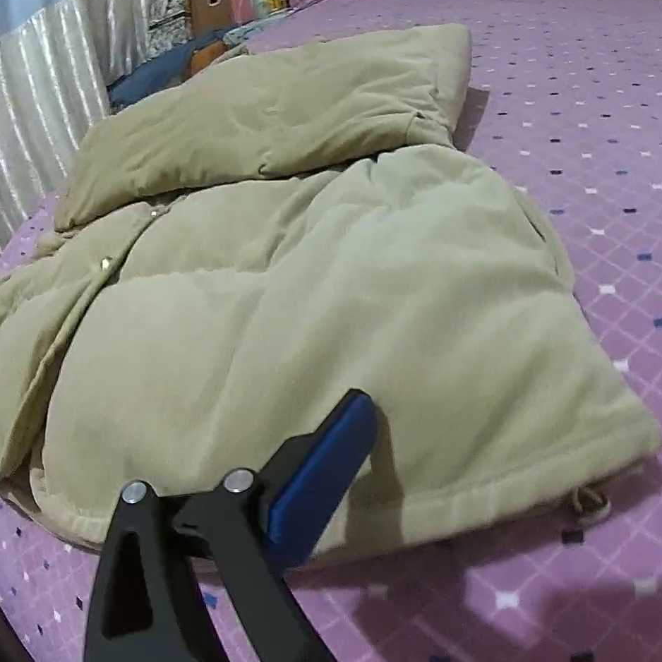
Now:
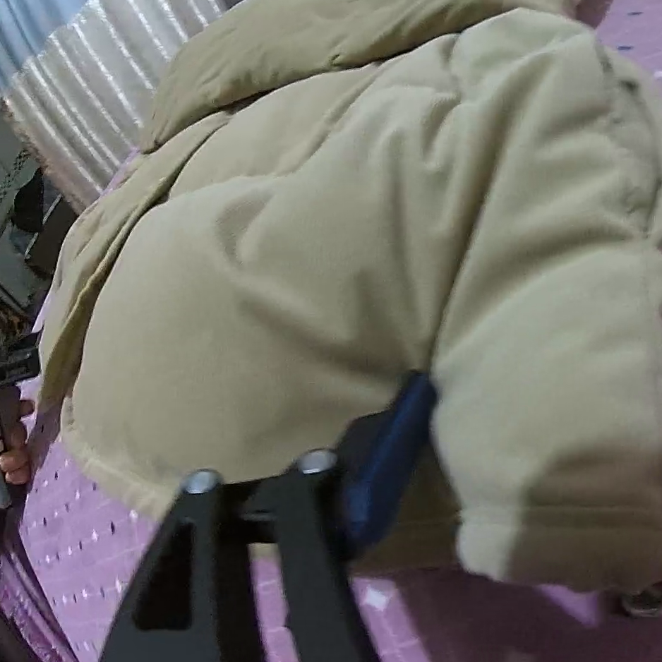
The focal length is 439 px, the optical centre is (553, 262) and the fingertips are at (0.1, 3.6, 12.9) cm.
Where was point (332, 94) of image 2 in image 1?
[271, 201]
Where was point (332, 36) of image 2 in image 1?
[259, 146]
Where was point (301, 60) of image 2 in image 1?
[231, 165]
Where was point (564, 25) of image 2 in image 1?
[470, 159]
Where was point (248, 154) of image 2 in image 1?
[205, 248]
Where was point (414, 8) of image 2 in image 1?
[336, 131]
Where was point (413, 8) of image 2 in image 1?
[335, 132]
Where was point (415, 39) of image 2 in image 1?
[334, 157]
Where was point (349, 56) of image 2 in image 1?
[275, 167]
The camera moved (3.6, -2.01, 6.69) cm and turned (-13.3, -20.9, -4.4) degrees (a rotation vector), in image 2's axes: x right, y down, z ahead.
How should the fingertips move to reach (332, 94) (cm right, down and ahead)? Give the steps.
In image 1: (271, 201)
Lens distortion: too large to triangulate
Estimated depth ~ 20.9 cm
Right of the camera ~ -12.3 cm
Down from the camera ~ -9.4 cm
From the fingertips = (right, down, depth) - fingertips = (-12.3, -9.4, 20.9) - (0.1, 3.6, 12.9) = (-12.4, -13.0, 8.0) cm
Between the fingers? no
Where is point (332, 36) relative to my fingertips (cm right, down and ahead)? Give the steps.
In image 1: (259, 146)
Lens distortion: too large to triangulate
Estimated depth ~ 22.5 cm
Right of the camera ~ -14.0 cm
Down from the camera ~ -14.4 cm
From the fingertips = (right, down, depth) - fingertips = (-14.0, -14.4, 22.5) - (0.1, 3.6, 12.9) = (-14.1, -18.0, 9.6) cm
Between the fingers? no
